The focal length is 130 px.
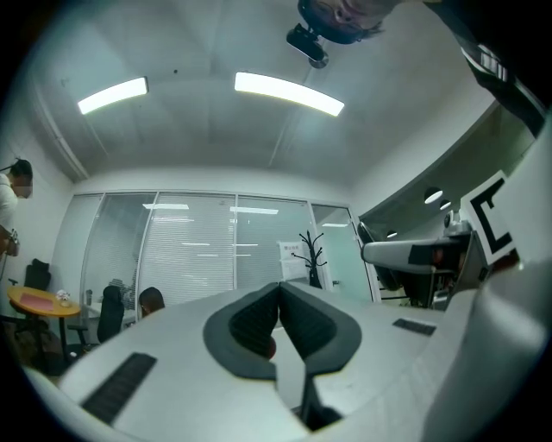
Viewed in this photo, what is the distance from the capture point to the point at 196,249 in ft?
4.025

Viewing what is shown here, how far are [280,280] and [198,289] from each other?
0.854 m

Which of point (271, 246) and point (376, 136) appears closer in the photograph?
point (271, 246)

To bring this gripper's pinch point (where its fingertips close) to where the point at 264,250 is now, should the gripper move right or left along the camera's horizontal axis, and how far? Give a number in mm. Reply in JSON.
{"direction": "left", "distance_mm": 157}

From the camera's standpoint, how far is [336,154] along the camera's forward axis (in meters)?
2.505

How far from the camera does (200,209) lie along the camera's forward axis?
143.4 cm

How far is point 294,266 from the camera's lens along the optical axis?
1.451m

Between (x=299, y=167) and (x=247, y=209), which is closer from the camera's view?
(x=247, y=209)

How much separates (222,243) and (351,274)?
184.8cm

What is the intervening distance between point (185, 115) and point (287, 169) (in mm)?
1956

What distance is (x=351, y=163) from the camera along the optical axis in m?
2.489

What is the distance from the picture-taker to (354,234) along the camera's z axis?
6.712 feet

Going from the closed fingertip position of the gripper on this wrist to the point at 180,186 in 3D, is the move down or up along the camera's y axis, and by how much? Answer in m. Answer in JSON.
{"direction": "up", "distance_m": 0.485}

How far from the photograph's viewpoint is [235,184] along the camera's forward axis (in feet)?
5.633

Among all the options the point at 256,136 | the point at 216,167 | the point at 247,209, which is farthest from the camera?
the point at 256,136

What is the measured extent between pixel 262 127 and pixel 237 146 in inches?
21.79

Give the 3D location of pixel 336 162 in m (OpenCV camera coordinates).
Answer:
(1.319, -1.269, 2.614)

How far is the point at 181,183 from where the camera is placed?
1.481 metres

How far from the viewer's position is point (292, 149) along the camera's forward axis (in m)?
2.395

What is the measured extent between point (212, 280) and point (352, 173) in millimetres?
3038

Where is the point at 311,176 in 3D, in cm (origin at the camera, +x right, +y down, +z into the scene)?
(62.5, -78.7, 226.1)

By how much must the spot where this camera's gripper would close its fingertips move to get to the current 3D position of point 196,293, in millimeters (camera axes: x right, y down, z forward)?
(-799, 671, 936)

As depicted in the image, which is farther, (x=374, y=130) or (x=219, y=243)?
(x=374, y=130)

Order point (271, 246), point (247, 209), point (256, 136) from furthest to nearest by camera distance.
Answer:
point (256, 136)
point (247, 209)
point (271, 246)

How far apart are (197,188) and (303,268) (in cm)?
167.3

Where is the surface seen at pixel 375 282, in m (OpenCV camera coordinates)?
(1.536, 0.989, 1.636)

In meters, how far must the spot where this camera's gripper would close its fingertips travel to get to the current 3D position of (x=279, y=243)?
1.441
